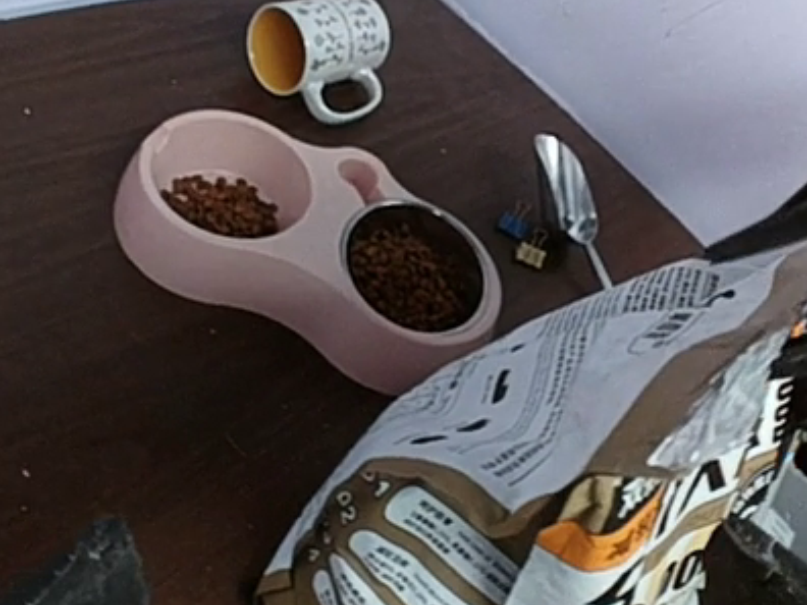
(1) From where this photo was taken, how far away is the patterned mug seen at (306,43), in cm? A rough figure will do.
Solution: Around 59 centimeters.
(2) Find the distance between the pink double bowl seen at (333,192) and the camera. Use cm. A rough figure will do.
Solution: Around 51 centimeters.
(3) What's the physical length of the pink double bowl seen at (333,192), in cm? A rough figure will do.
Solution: Around 28 centimeters.
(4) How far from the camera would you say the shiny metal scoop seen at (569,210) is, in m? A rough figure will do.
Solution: Around 0.65 meters.
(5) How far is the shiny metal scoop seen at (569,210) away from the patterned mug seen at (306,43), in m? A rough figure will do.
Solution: Around 0.29 meters.
